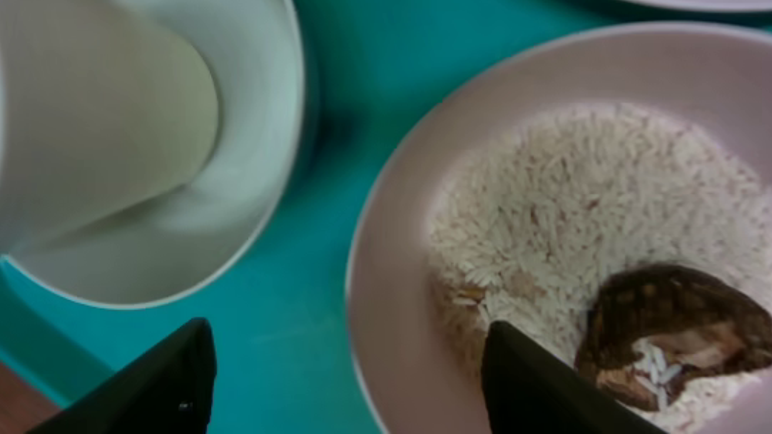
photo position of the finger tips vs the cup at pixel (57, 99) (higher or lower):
lower
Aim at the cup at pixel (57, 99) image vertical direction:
up
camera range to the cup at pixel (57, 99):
9.1 cm
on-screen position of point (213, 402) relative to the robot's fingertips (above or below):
below
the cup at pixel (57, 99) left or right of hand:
left
